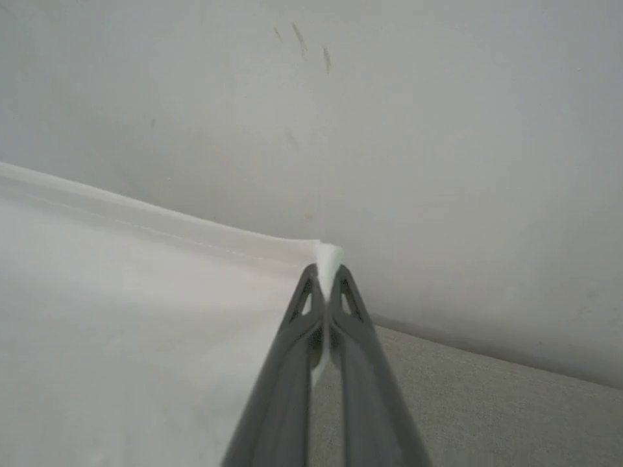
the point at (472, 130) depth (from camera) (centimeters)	20.9
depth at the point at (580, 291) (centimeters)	28.3
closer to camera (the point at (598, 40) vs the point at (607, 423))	point at (598, 40)
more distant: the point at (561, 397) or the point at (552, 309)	point at (552, 309)
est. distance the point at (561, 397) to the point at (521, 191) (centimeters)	18.4
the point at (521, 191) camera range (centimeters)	23.0
